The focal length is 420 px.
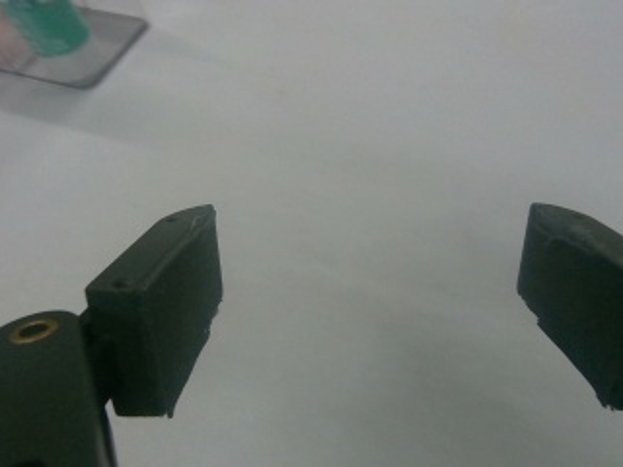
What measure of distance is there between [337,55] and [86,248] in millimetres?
143

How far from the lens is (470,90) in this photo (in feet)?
0.619

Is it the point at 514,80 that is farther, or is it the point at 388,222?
the point at 514,80

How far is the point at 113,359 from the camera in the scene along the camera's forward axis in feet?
0.230

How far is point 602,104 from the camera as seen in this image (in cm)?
17.7

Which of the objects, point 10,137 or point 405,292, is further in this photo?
point 10,137

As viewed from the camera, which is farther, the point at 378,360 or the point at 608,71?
the point at 608,71

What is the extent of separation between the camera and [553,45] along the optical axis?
19.9cm

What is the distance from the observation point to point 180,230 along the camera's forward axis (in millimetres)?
88

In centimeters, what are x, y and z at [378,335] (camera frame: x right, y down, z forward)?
(2.2, 3.3, 13.5)

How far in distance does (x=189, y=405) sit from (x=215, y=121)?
120 mm

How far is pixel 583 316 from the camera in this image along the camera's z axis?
7.8 cm

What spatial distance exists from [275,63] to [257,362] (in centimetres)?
14.6

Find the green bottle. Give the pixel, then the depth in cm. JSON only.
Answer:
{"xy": [49, 24], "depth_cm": 18.7}

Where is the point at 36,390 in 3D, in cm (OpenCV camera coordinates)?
(-3.5, 2.0, 5.6)

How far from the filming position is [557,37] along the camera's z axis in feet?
0.661

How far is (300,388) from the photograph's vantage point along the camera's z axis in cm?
13.0

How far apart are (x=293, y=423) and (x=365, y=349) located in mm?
31
